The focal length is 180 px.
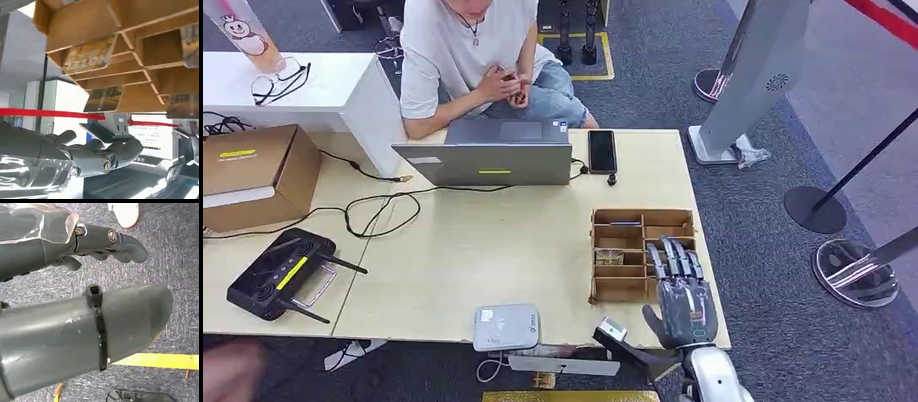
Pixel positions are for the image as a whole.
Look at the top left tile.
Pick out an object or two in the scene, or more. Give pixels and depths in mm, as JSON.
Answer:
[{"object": "box", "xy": [154, 54], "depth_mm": 186}]

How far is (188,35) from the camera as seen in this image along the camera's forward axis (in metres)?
0.158

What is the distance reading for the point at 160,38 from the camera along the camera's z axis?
0.613 feet

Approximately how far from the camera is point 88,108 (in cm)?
24.2

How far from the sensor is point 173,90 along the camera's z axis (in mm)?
217

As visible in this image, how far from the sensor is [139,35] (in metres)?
0.173
